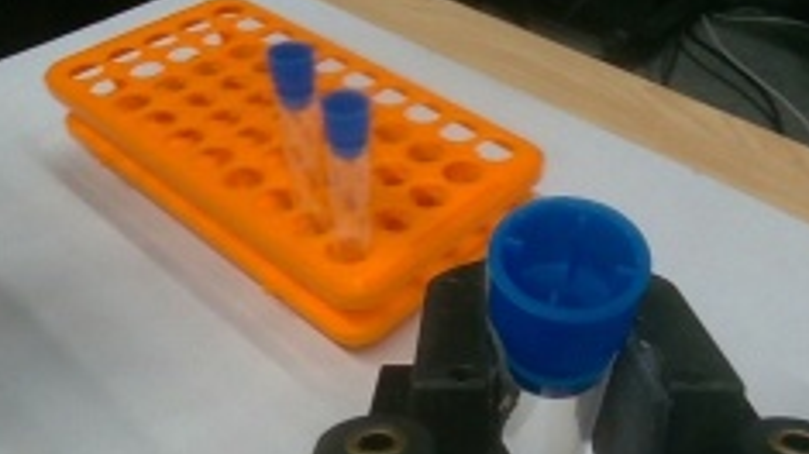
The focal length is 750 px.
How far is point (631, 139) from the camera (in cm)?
46.7
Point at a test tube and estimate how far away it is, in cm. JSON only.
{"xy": [345, 104], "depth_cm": 24.2}
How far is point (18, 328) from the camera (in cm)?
32.5
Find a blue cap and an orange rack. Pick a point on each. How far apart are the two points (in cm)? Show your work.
Blue cap: pixel (569, 249), depth ≈ 9.1 cm
Orange rack: pixel (163, 91), depth ≈ 38.1 cm
Difference in the image plane ≈ 19.4 cm
Depth difference = 38.1 - 9.1 = 29.0 cm
Total distance = √(difference in the image plane² + depth difference²) = √(19.4² + 29.0²) = 34.9 cm
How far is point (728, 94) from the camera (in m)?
1.658
